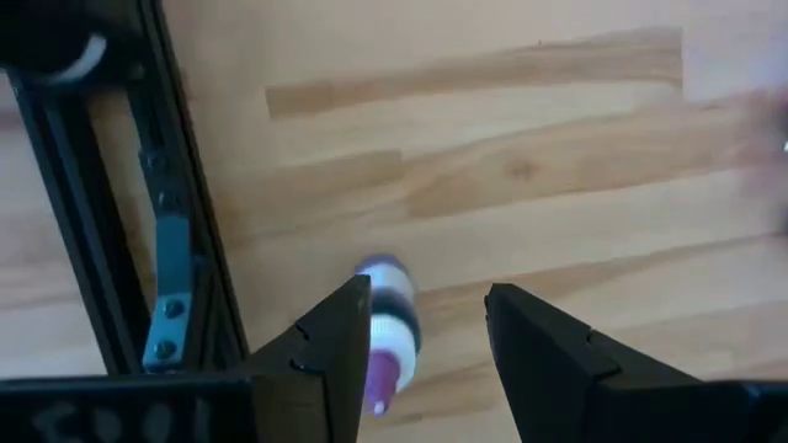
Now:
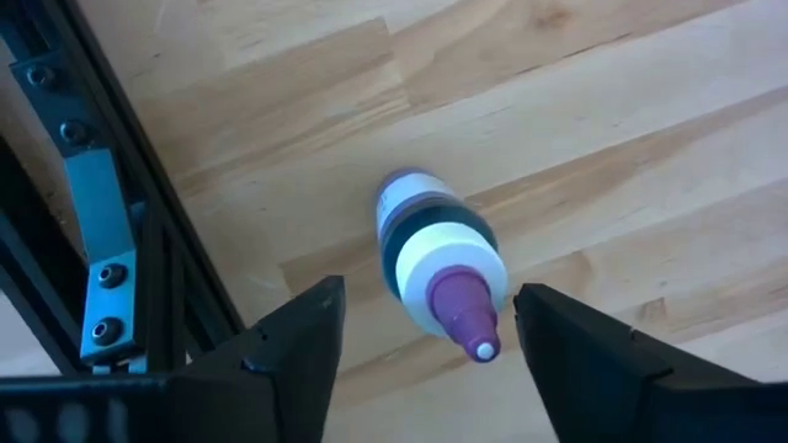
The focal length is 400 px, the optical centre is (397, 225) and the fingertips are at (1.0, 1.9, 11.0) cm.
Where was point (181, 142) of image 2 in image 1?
[235, 212]
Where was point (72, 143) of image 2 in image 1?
[164, 208]
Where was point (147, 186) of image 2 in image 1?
[206, 244]
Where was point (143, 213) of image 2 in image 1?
[201, 264]
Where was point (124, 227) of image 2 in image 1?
[187, 273]
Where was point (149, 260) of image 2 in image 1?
[198, 301]
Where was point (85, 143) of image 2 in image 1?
[173, 209]
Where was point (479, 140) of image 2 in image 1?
[452, 247]
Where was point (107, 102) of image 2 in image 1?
[193, 182]
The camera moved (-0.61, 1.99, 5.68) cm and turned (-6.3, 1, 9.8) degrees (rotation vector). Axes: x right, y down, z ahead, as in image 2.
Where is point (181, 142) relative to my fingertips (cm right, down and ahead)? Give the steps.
In image 1: (235, 212)
Lens distortion: small
Corrected for the turn = (235, 212) rotated by (6.3, -1, -9.8) degrees = (222, 196)
Shift in y = 196 − 142 = 54 px
Pixels from centre = 196 − 225 = -29 px
Depth = (focal length × move down − pixels from centre × move ahead) ÷ shift = (400 × 1.99 − (-29) × 5.68) ÷ 54 = (796 − (-164.72)) ÷ 54 = 960.72 ÷ 54 = 17.8 cm
Right of the camera = (x − centre x) × depth ÷ focal length = (181 − 397) × 17.8 ÷ 400 = -9.6 cm
Down from the camera = (y − centre y) × depth ÷ focal length = (142 − 225) × 17.8 ÷ 400 = -3.7 cm
Offset = (right, down, depth) − fingertips = (-9.6, -3.7, 17.8) − (1.0, 1.9, 11.0) = (-10.6, -5.6, 6.8) cm
If I closed now, would that point be between the fingertips? no
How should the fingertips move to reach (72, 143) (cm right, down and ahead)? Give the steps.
In image 1: (164, 208)
Lens distortion: small
Corrected for the turn = (164, 208) rotated by (6.3, -1, -9.8) degrees = (150, 205)
Shift in x = 150 − 72 = 78 px
Pixels from centre = 150 − 397 = -247 px
Depth = (focal length × move right − pixels from centre × move ahead) ÷ shift = (400 × (-0.61) − (-247) × 5.68) ÷ 78 = (-244 − (-1402.96)) ÷ 78 = 1158.96 ÷ 78 = 14.9 cm
Right of the camera ≈ -12.3 cm
Down from the camera ≈ -3.1 cm
Offset = (right, down, depth) − fingertips = (-12.3, -3.1, 14.9) − (1.0, 1.9, 11.0) = (-13.3, -5.0, 3.9) cm
If I closed now, would that point be between the fingertips? no
